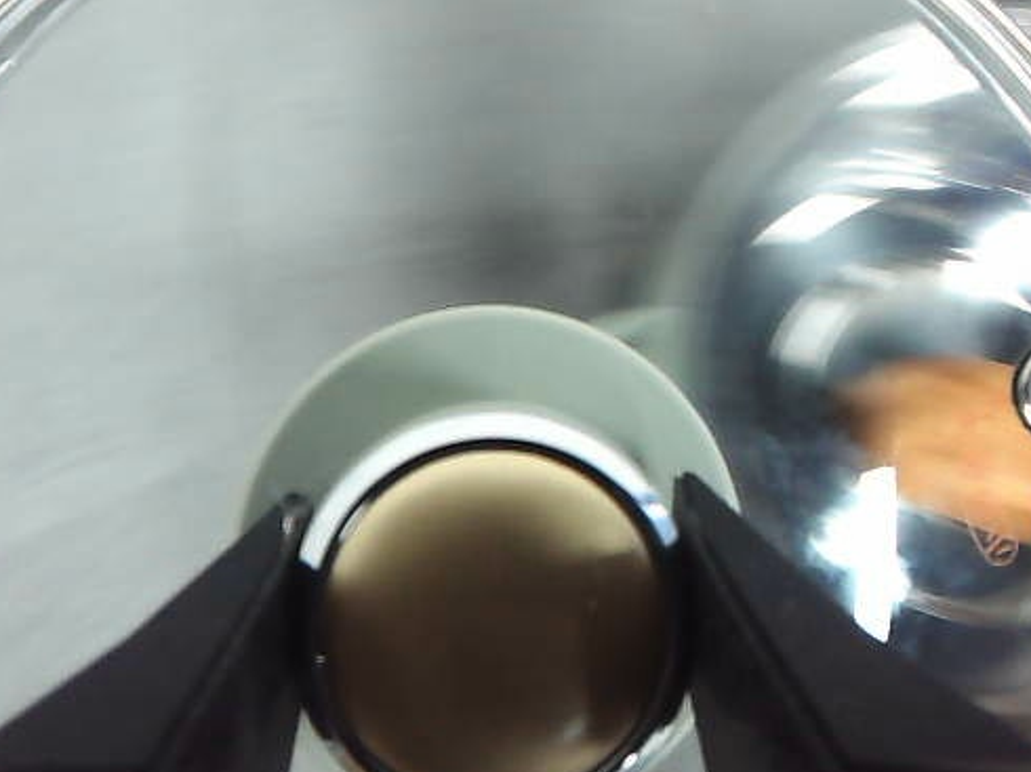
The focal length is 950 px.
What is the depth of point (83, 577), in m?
0.401
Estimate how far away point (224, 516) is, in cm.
40.6
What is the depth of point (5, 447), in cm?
41.4
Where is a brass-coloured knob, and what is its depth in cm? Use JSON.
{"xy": [495, 627], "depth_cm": 9.3}
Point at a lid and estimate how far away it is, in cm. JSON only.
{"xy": [383, 70], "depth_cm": 45.0}
